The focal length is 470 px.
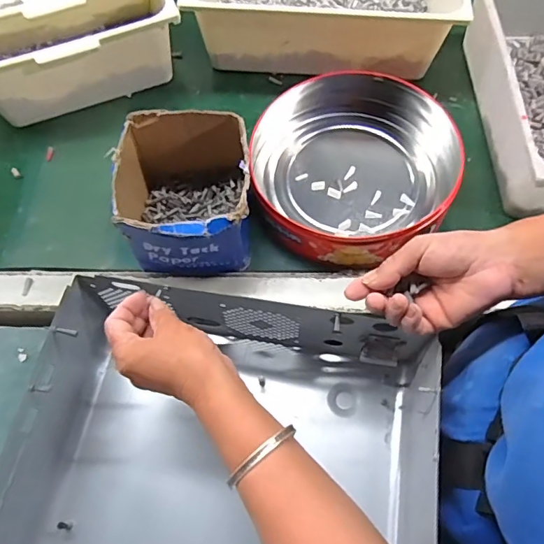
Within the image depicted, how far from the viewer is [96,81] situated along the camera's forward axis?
0.63m

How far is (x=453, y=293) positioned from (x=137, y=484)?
1.090 feet

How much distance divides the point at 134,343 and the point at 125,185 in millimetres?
258

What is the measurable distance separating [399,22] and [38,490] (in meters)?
0.63

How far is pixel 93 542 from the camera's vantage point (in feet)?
1.40

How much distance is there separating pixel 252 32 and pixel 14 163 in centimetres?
35.8

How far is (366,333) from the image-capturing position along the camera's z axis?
0.44 meters

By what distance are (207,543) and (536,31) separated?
79.4 centimetres

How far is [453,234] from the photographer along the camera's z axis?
0.36m

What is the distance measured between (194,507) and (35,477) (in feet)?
0.47

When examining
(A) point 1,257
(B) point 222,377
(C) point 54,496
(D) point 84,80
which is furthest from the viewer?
(D) point 84,80

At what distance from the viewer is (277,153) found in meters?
0.59

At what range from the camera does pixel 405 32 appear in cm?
58.9

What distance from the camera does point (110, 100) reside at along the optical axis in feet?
2.20

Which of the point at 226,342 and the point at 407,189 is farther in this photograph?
the point at 407,189

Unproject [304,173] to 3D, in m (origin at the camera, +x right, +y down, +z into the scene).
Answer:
(0.041, -0.125, 0.603)

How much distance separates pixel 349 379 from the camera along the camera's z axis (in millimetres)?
485

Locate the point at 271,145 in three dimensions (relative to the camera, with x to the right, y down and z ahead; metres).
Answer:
(0.000, -0.157, 0.587)

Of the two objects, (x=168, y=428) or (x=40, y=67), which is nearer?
(x=168, y=428)

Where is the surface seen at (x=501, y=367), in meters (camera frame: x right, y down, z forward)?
(0.175, 0.073, 0.362)

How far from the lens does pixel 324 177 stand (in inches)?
23.66

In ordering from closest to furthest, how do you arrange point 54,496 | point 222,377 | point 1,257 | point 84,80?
point 222,377 → point 54,496 → point 1,257 → point 84,80
